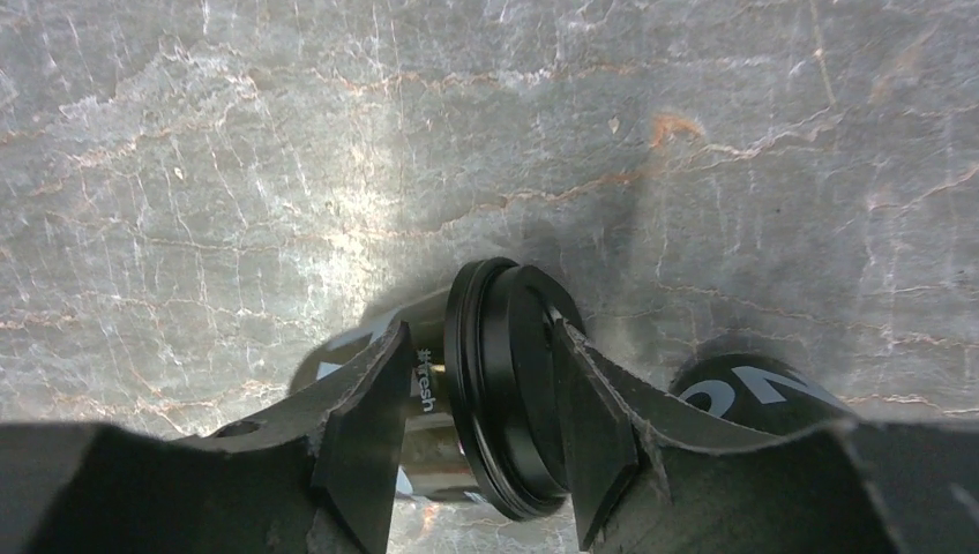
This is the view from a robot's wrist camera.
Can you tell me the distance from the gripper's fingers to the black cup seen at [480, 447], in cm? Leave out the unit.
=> 3
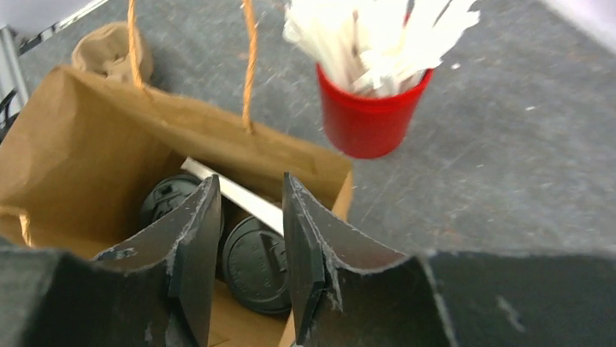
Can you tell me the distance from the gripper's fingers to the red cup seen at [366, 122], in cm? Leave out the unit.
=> 25
